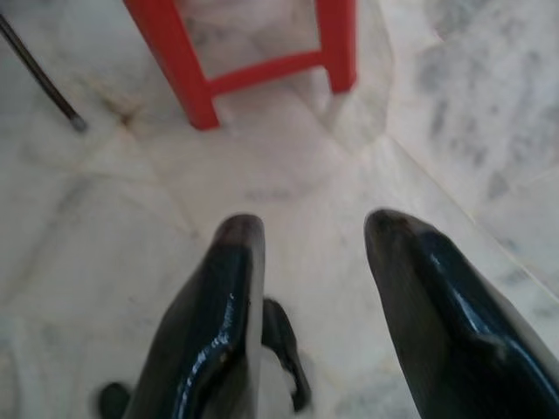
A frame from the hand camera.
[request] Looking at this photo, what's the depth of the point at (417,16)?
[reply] 72.6 centimeters.
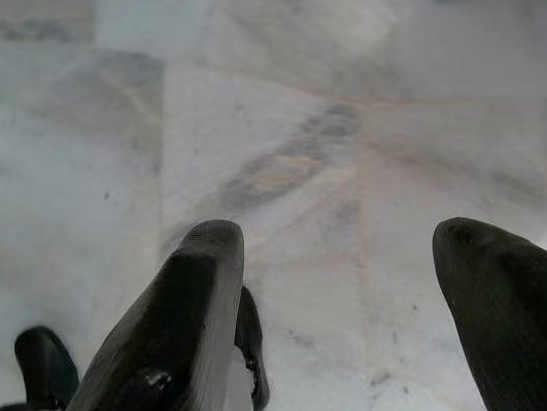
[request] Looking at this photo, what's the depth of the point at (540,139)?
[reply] 69.6 centimeters.
